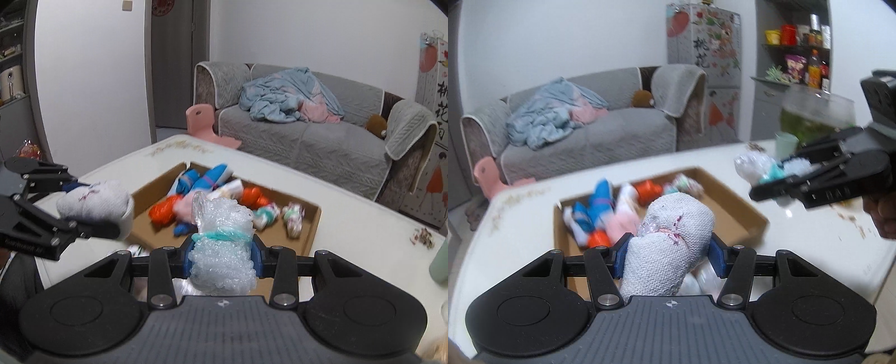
**Which object, the spot at pixel (356,136) or the spot at pixel (250,251), has more distance to the camera?**
The spot at pixel (356,136).

**Which object, the grey sofa at (308,137) or the pink stool at (204,123), has more distance to the camera?**
The pink stool.

**Which object, the spot at pixel (384,79) or the box at (314,224), has more distance to the camera?**
The spot at pixel (384,79).

